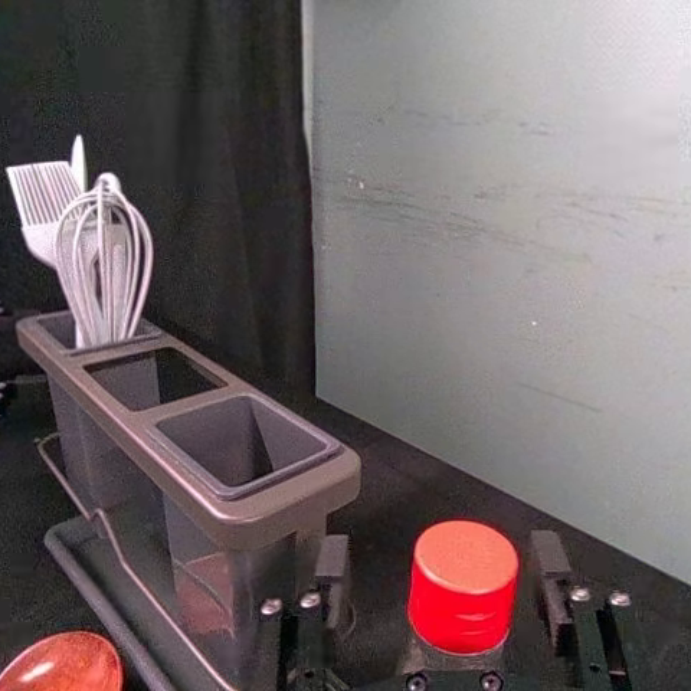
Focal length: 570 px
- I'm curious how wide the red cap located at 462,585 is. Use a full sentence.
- A grasp on the red cap located at 462,585 requires a jaw opening of about 1 in.
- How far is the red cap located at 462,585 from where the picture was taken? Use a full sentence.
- The range from the camera to the red cap located at 462,585 is 6 in.
